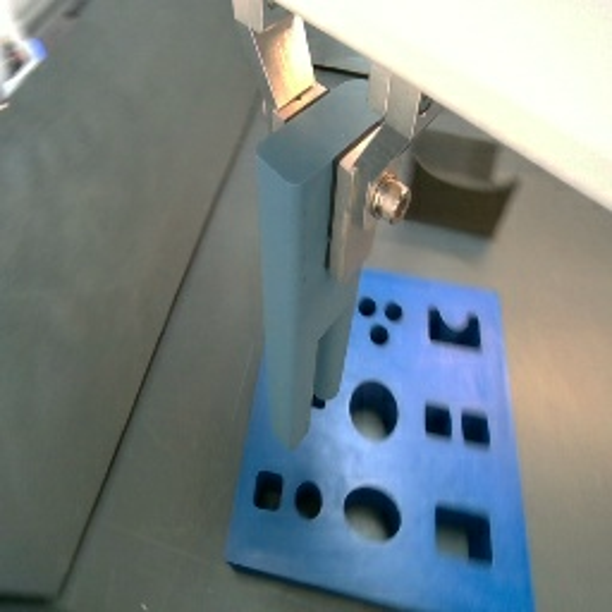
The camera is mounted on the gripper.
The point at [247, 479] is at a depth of 12 in.
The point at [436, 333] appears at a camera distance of 15 in.
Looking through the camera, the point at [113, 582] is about 13 in away.
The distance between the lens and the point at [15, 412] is 12 in.
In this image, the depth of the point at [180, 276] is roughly 18 in.
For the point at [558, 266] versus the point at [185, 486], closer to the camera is the point at [185, 486].
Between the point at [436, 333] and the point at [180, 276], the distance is 12 in.
